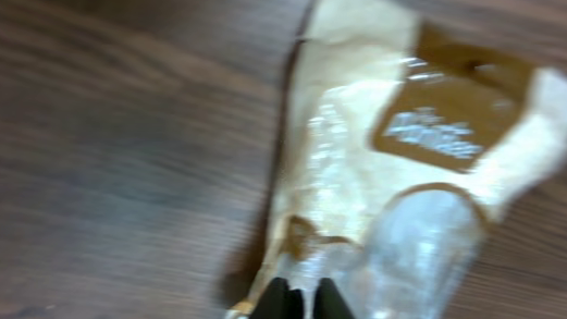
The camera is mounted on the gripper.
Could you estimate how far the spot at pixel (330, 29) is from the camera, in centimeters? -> Roughly 15.1 centimeters.
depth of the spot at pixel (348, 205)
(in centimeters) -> Roughly 17.2 centimeters.
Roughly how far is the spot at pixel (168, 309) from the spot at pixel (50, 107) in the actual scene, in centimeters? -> Roughly 13.1 centimeters.
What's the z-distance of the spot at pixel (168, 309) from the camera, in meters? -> Roughly 0.213 meters.
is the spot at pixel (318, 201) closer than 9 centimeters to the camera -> No.
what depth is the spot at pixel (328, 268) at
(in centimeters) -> Roughly 17.5 centimeters.
